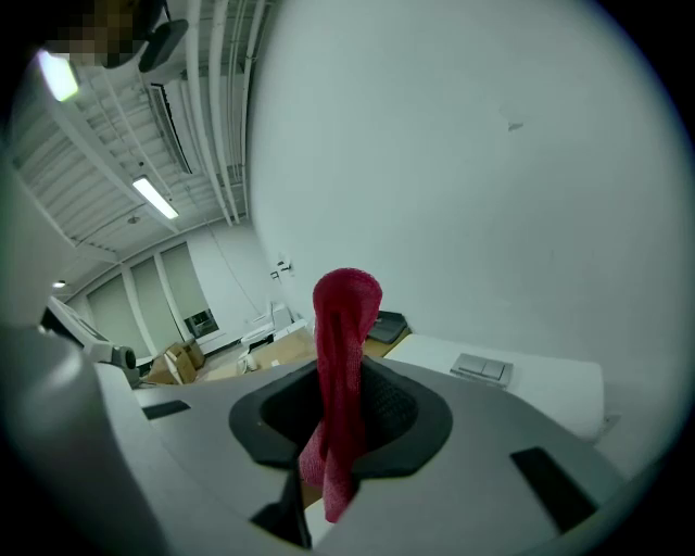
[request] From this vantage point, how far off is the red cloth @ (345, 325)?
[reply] 9.0 cm
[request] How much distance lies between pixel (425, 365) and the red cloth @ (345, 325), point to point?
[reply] 25.6 cm
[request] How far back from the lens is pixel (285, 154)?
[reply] 80.1 cm
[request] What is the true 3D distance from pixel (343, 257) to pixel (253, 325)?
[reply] 330.3 cm
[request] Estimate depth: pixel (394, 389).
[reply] 6.5 cm
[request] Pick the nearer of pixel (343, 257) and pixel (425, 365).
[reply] pixel (425, 365)
